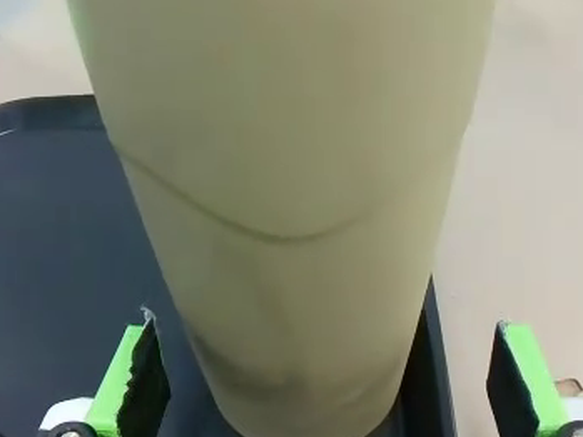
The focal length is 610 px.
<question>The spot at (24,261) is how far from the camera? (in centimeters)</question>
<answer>roughly 25.5 cm</answer>
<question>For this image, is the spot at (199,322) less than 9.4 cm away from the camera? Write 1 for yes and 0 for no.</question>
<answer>0</answer>
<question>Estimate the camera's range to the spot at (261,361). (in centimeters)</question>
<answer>roughly 14.3 cm</answer>
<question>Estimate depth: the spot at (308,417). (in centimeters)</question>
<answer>roughly 16.4 cm</answer>
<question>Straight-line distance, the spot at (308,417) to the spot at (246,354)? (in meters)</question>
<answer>roughly 0.035 m</answer>
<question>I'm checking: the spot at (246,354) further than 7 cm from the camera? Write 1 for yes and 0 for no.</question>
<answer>1</answer>
